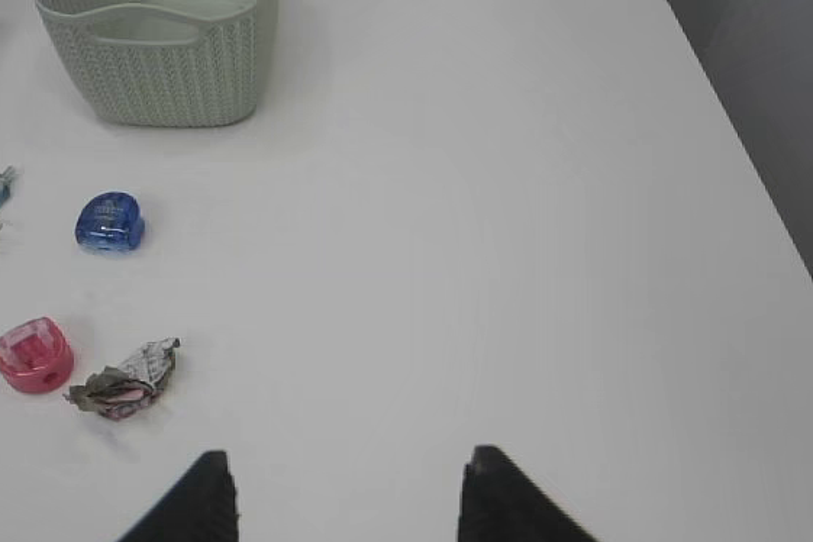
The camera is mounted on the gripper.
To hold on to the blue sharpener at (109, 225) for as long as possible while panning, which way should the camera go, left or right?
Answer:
left
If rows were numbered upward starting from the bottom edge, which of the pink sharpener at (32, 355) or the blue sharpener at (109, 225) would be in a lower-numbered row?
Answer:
the pink sharpener
